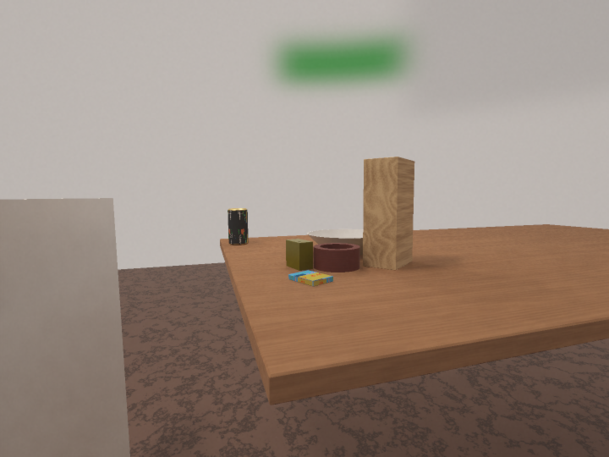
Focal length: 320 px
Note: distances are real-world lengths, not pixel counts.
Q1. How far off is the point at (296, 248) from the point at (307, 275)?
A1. 10.3 cm.

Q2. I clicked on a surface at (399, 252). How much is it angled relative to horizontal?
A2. 90 deg.

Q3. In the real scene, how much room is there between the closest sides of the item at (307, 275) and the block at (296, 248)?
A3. 4.2 cm.

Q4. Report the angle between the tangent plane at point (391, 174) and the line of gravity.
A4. 0 deg.

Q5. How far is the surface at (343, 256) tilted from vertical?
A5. 0 deg.

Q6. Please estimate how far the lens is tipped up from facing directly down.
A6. 84 deg.

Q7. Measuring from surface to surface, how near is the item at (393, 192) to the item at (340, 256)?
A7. 0.9 cm.

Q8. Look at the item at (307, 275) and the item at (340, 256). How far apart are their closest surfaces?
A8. 4.5 cm.

